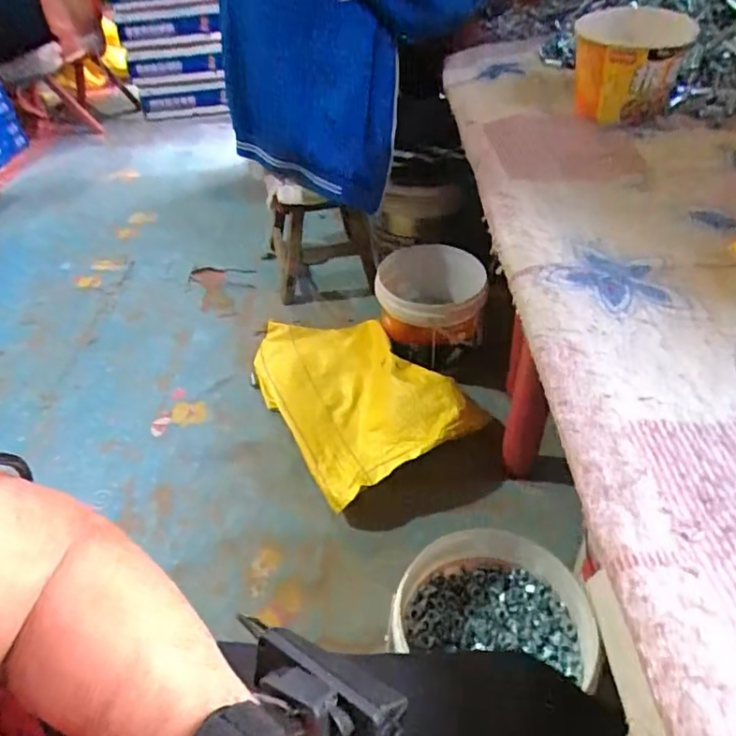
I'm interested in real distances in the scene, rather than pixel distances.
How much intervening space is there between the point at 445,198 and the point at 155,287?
2.324 feet

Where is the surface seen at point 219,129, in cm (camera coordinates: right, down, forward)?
(-42.8, -68.7, 161.9)

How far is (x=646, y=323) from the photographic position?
0.459 meters

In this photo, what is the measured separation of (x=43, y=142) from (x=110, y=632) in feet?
6.582

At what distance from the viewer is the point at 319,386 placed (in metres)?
1.093

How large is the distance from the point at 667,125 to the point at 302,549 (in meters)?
0.769

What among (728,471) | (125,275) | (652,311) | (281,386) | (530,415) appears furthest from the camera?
(125,275)

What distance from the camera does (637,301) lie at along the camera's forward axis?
479mm

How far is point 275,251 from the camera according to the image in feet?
4.533

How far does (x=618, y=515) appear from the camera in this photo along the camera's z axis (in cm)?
32.6

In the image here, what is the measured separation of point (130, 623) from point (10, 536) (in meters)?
0.067

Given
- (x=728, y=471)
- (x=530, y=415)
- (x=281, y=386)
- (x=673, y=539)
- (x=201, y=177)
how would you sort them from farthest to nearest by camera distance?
(x=201, y=177)
(x=281, y=386)
(x=530, y=415)
(x=728, y=471)
(x=673, y=539)

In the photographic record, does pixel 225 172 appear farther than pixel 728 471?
Yes

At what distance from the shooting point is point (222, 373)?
45.34 inches

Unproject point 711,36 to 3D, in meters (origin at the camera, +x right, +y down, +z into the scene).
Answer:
(0.446, -0.432, 0.730)

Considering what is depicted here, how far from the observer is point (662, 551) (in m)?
0.303

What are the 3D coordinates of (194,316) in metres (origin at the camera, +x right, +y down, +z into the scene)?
(-0.397, -0.117, 1.284)

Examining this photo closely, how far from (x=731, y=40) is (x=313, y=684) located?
2.947 feet

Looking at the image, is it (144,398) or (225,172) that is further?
(225,172)

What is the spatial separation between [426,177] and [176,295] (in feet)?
2.098

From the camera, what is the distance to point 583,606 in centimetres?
63.0

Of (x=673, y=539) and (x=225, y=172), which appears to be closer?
(x=673, y=539)

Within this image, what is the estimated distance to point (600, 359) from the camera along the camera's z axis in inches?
16.64
